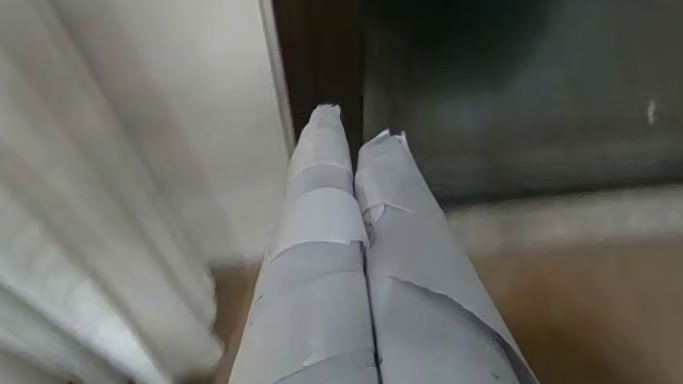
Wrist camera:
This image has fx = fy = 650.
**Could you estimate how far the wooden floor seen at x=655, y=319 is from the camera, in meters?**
That's 1.215 meters.

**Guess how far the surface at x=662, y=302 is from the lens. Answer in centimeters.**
Close to 122.7 centimeters.

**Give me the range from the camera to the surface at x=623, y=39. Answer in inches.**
Estimated at 38.1 inches.

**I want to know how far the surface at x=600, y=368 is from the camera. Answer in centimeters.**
I'd estimate 118.9 centimeters.

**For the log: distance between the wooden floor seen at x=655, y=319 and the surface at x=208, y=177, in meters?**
Roughly 0.853 meters.

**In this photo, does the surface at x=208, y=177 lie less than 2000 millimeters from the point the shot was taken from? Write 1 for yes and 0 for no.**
1

